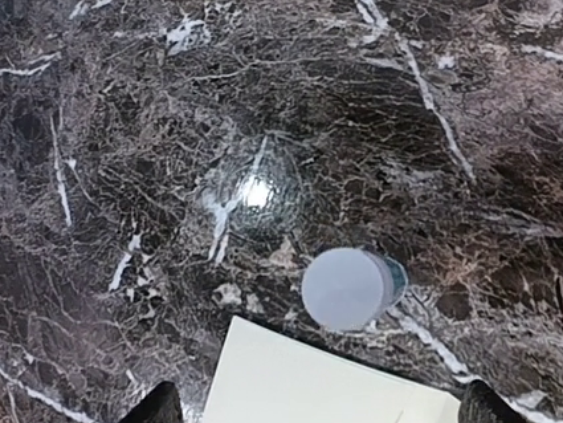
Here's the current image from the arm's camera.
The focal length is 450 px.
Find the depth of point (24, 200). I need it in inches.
Around 11.6 in.
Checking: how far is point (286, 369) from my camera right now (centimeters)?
Around 21.1 cm.
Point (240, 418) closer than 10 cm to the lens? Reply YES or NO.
NO.
